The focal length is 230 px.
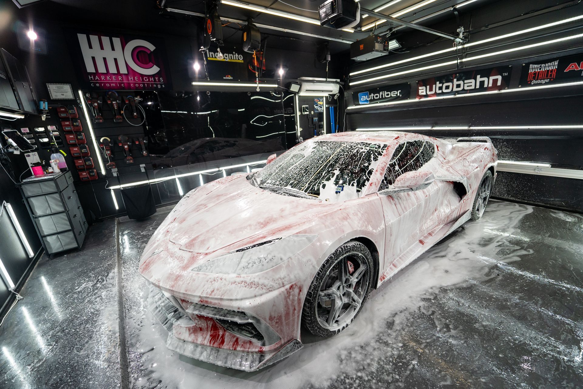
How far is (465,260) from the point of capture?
229cm

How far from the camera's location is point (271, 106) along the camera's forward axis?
19.5ft

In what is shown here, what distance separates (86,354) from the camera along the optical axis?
1.44m

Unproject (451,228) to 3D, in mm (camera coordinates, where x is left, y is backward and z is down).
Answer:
(-1696, -2408, 366)

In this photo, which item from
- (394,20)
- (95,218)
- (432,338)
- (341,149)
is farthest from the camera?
(95,218)

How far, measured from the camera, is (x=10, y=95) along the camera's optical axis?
273cm

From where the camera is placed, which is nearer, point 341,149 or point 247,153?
point 341,149

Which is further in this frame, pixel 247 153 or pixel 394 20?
pixel 247 153

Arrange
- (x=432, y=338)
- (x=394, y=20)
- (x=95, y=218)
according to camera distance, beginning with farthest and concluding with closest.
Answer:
1. (x=95, y=218)
2. (x=394, y=20)
3. (x=432, y=338)

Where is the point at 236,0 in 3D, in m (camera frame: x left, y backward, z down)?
(0.83, -3.41, -2.91)

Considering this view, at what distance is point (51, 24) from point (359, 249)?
555 centimetres

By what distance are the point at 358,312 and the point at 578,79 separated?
14.9 ft

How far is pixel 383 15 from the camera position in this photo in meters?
3.01

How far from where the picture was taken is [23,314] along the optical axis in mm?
1869

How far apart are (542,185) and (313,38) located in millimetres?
5373

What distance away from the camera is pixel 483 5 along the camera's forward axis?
404 cm

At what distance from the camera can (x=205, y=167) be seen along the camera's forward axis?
204 inches

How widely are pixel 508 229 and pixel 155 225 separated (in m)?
4.98

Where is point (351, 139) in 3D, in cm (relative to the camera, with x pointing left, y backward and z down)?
(-58, -217, -53)

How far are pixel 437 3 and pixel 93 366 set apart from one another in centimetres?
621

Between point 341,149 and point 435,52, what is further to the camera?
point 435,52

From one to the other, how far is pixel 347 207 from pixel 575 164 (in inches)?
167

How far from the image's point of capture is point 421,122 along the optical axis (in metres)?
5.39
